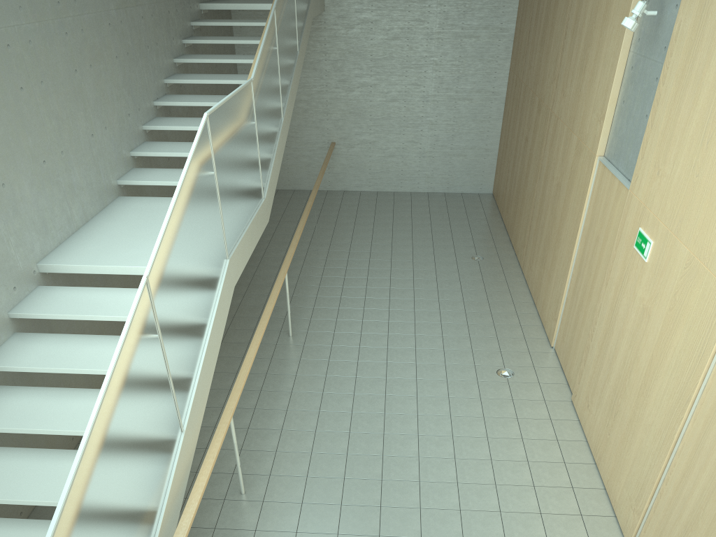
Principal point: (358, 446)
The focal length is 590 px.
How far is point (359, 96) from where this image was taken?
10.5m

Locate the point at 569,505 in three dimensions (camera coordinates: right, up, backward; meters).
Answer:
(1.73, -0.49, -4.86)

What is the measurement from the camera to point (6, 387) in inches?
166

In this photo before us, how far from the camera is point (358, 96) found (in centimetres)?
1051

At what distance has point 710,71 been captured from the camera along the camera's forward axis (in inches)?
141

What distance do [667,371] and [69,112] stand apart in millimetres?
5271

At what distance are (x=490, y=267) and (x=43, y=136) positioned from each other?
19.4ft

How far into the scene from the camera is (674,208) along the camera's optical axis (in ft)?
13.0

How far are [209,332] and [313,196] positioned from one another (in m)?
5.05

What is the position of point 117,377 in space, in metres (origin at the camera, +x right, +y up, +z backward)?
(-1.15, 0.33, -2.83)

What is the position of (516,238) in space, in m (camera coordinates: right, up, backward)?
(2.41, 3.15, -9.03)

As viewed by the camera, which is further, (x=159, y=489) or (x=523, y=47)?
(x=523, y=47)

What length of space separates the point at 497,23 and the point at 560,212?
5276 mm

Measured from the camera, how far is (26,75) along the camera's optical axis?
452 centimetres

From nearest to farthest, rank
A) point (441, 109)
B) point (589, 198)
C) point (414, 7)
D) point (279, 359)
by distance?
point (589, 198) < point (279, 359) < point (414, 7) < point (441, 109)

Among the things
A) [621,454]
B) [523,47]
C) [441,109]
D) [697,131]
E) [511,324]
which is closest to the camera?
[697,131]

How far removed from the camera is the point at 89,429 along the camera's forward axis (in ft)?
8.47

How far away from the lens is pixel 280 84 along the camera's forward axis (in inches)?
253

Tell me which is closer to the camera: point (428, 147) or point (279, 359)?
point (279, 359)

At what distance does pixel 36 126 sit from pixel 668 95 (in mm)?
4710

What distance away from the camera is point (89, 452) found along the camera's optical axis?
8.51 feet

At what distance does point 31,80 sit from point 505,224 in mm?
7400

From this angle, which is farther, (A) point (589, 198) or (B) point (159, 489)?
(A) point (589, 198)
